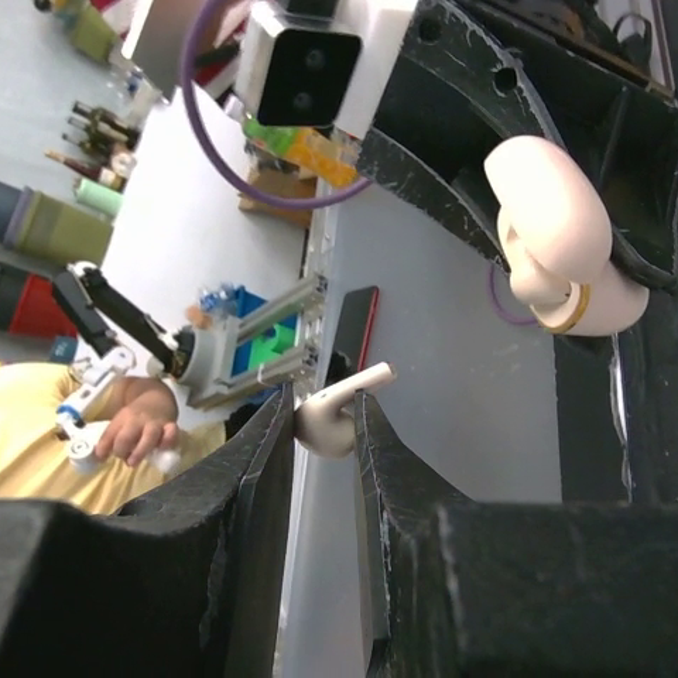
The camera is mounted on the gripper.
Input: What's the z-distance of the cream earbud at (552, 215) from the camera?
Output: 13.4 centimetres
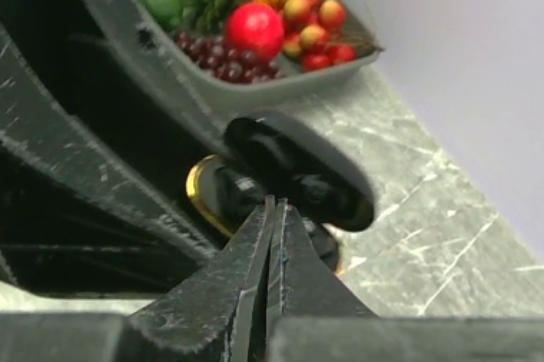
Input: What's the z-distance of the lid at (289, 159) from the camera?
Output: 16.9 centimetres
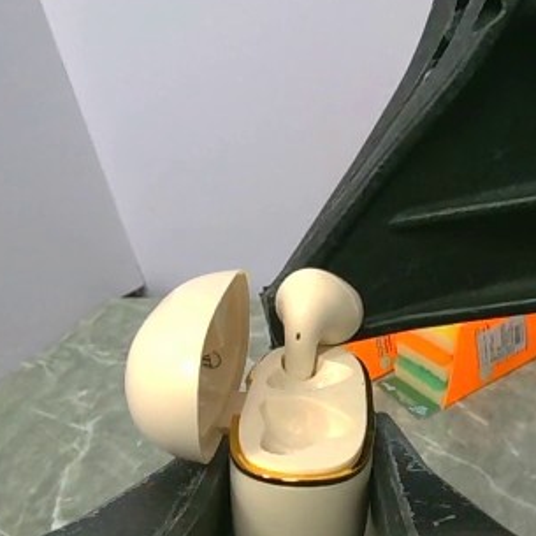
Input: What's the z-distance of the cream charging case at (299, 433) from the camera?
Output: 11.4 centimetres
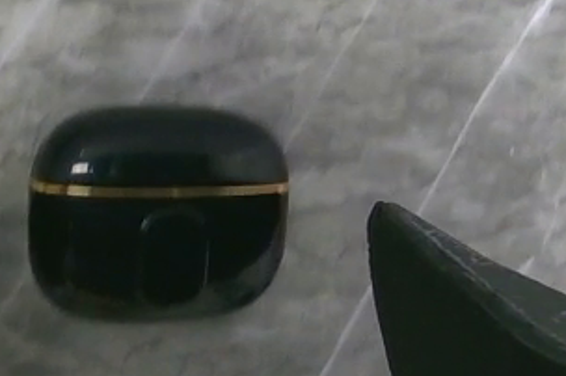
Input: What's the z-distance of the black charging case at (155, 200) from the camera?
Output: 14.4 centimetres
